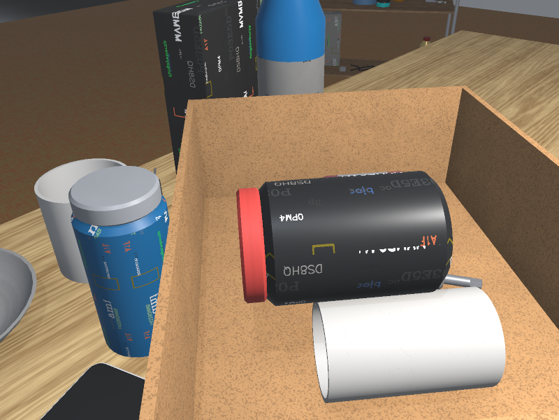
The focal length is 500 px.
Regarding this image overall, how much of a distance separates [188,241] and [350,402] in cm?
16.5

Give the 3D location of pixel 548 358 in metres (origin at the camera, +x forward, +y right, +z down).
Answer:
(0.378, 0.203, 0.112)

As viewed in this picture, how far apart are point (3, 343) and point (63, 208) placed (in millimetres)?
118

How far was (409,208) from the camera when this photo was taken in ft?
1.010

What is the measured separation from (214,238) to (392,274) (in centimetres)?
24.8

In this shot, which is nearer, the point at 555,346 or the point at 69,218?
the point at 555,346

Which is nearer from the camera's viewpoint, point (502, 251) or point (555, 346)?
point (555, 346)

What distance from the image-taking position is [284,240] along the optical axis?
0.982 feet

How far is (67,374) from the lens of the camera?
0.377 m

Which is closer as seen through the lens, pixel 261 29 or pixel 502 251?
pixel 502 251

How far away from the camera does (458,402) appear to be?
1.140 ft

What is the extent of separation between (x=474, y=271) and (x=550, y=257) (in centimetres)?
7.3

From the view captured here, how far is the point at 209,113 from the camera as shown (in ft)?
1.739

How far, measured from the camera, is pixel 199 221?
493 millimetres

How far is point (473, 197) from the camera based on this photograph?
53.5 centimetres

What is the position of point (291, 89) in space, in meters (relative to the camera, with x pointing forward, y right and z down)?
(0.547, 0.013, -0.131)

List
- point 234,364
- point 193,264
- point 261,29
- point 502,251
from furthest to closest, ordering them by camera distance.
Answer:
1. point 261,29
2. point 502,251
3. point 193,264
4. point 234,364

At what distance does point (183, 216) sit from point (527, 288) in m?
0.306

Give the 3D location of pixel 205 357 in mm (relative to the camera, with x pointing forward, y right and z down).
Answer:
(385, -56, 113)

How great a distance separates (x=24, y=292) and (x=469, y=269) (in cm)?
39.5

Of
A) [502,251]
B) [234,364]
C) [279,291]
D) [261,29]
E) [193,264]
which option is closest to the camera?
[279,291]

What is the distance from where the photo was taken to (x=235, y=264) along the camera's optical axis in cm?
48.1

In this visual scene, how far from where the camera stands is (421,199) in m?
0.311
